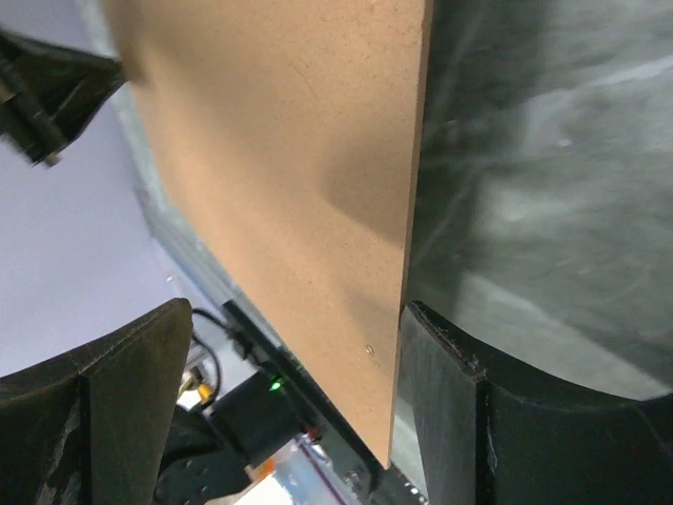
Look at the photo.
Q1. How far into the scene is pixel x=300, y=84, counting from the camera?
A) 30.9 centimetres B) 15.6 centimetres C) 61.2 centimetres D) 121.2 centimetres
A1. B) 15.6 centimetres

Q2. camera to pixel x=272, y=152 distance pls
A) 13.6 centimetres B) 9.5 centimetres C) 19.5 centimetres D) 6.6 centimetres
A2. C) 19.5 centimetres

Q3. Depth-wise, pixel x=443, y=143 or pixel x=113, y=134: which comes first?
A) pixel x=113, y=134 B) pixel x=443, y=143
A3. B) pixel x=443, y=143

